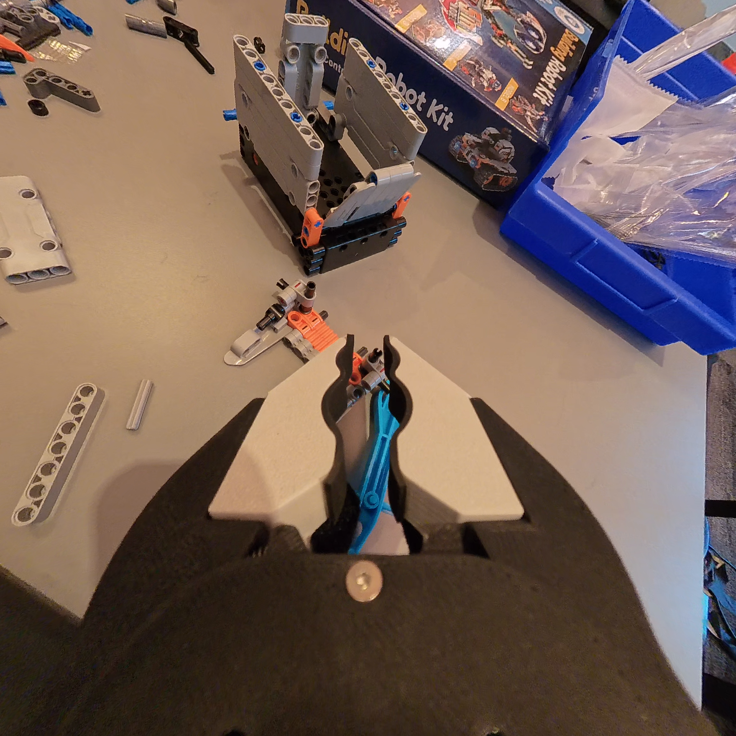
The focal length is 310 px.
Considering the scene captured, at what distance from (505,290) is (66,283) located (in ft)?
0.91

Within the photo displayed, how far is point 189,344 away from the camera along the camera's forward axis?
0.16 metres

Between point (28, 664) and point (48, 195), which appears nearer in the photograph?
point (28, 664)

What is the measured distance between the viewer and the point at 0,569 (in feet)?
0.37

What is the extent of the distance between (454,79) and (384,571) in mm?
301

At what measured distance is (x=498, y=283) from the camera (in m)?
0.25

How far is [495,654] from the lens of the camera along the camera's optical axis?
4.2cm

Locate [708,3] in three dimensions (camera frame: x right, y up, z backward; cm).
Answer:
(427.1, 456.4, -386.8)

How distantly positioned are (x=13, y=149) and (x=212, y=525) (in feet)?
0.79

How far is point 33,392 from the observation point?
133 mm

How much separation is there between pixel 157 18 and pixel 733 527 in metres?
2.15

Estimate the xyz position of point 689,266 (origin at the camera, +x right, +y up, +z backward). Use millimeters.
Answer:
(312, 99, -300)

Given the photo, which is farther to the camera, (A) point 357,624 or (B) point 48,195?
(B) point 48,195

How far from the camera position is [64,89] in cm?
17.9

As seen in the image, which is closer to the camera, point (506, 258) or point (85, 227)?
point (85, 227)

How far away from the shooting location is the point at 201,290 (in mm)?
171

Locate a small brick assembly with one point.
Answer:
(368, 372)

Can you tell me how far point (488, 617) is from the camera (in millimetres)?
45
